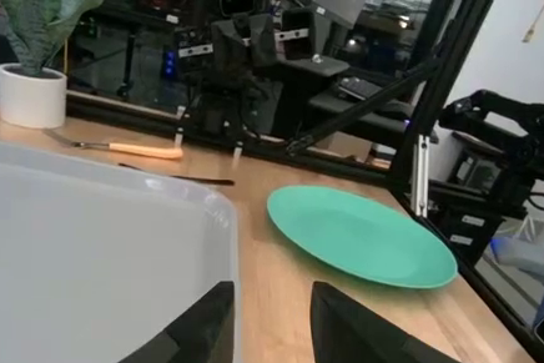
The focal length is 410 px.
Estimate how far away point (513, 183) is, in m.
0.827
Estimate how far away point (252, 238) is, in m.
0.497
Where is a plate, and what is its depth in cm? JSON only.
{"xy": [357, 235], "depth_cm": 59.5}
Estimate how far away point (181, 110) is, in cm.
72.7
